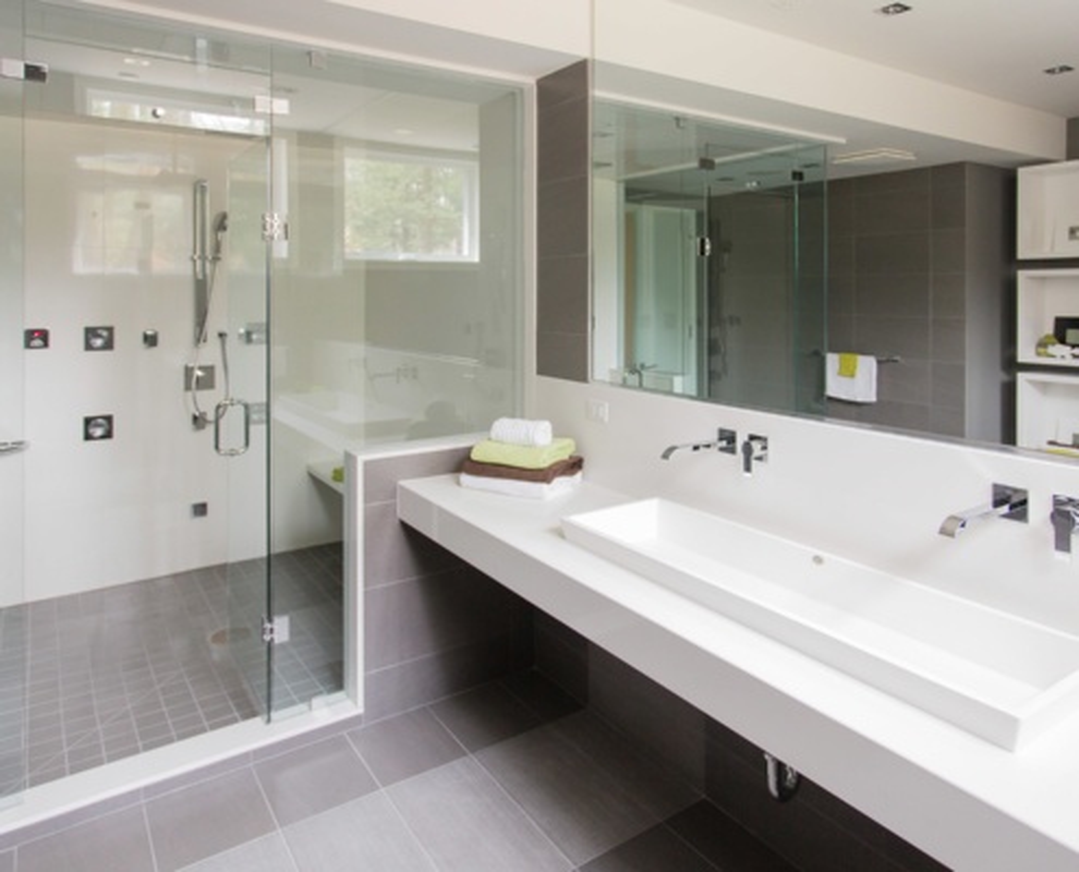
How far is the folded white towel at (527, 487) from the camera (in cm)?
271.5
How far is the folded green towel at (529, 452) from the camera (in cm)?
274.8
